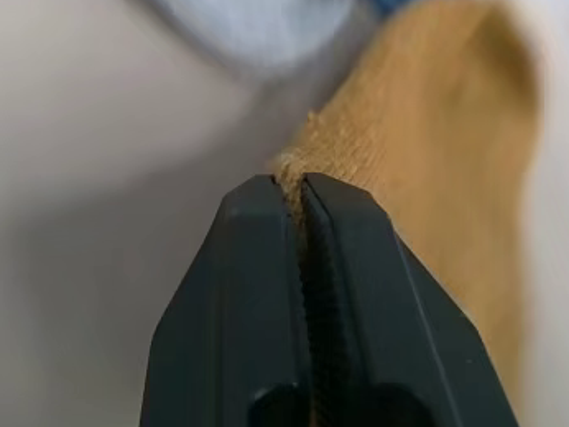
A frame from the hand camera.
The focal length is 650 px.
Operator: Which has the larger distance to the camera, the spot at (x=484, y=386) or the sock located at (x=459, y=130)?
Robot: The sock located at (x=459, y=130).
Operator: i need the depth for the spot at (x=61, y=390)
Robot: Around 9.0 cm.
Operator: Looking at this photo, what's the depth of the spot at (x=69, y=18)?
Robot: Around 11.6 cm.
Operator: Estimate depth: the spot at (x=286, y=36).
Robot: Around 14.8 cm.
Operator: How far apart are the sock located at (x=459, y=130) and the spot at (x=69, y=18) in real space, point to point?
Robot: Around 10.7 cm.
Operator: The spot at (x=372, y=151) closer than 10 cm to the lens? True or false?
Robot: False.
